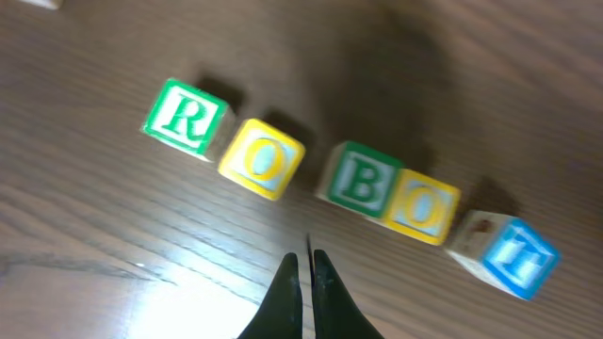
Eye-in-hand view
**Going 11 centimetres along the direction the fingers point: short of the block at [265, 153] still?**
no

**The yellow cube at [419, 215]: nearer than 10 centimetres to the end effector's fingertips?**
yes

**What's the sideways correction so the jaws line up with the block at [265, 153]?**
0.6 inches left

